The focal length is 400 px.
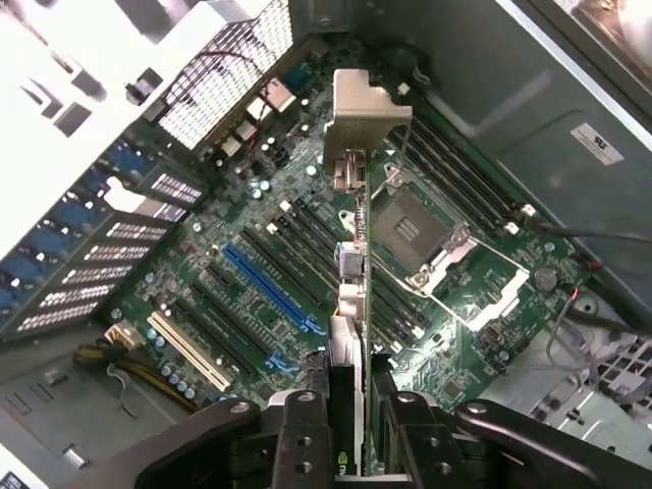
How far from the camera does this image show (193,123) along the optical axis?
0.895ft

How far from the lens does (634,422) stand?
26.3 centimetres

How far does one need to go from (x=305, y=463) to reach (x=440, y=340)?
28.6cm

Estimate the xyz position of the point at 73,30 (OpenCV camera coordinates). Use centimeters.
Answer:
(-22.3, -19.5, 35.2)

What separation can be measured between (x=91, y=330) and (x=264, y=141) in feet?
0.694

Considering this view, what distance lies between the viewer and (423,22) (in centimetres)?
26.7

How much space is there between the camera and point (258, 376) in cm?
33.9

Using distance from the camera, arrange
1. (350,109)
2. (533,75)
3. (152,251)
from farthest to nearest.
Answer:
(152,251) > (533,75) > (350,109)

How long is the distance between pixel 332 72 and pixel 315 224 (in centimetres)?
13.2

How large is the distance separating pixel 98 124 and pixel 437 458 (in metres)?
0.200

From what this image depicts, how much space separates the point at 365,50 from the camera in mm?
344

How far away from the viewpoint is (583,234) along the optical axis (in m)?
0.288

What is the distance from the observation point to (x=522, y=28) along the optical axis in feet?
0.646

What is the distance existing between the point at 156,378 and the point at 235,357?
0.217 ft

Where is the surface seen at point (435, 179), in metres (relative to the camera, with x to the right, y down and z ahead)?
(0.094, -0.059, 0.339)

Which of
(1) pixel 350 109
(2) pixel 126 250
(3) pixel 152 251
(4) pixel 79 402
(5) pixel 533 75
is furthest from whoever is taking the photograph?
(3) pixel 152 251

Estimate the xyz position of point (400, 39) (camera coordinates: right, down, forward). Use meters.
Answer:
(0.058, -0.160, 0.303)

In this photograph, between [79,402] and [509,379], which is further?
[509,379]

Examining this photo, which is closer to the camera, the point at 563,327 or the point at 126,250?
the point at 126,250

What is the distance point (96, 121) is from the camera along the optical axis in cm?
19.0

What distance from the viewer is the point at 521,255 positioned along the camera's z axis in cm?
34.3

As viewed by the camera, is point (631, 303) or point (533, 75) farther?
point (631, 303)

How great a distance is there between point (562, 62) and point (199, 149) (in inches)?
9.60
